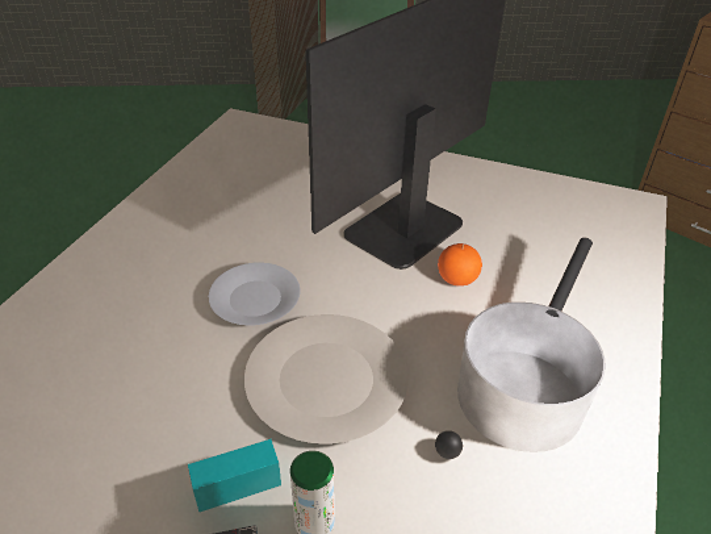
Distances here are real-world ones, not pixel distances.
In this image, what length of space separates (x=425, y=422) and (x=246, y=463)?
0.931 ft

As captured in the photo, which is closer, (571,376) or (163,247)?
(571,376)

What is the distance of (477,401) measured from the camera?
937 millimetres

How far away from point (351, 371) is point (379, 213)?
43.4cm

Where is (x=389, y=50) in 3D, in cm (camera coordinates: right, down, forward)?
(5.5, -34.9, 102.1)

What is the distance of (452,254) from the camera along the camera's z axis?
1.17 m

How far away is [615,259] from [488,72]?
454 millimetres

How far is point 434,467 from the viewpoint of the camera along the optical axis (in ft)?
3.03

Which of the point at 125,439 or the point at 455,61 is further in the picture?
the point at 455,61

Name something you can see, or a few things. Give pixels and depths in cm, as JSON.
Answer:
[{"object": "pot", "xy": [531, 370], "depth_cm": 105.7}, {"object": "plate", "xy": [254, 293], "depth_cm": 118.1}, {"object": "monitor", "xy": [394, 111], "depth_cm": 111.0}, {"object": "block", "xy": [234, 475], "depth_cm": 84.0}]

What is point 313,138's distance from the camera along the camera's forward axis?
0.98 m

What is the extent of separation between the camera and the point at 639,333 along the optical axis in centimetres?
113.0

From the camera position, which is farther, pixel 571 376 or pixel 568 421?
pixel 571 376

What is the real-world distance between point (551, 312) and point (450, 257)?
0.23m

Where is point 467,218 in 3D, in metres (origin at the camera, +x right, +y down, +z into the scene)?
(0.240, -0.103, 1.375)

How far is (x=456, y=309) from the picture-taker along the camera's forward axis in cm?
116.6

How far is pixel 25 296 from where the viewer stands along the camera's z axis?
1171 millimetres

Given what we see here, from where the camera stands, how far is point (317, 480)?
75.5 cm
